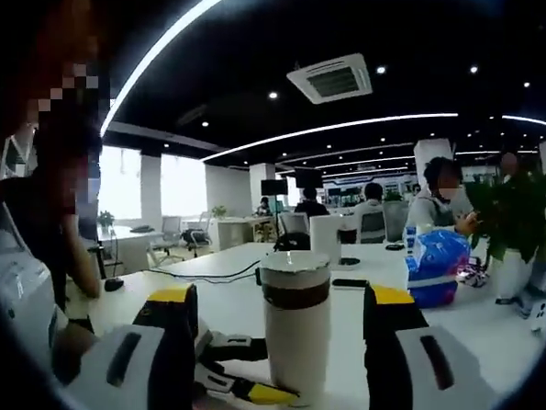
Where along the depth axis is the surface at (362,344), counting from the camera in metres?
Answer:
0.26 meters
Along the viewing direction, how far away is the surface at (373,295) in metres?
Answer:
0.08 meters
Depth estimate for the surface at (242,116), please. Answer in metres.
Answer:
3.80 meters
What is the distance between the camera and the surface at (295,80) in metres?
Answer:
2.27 meters
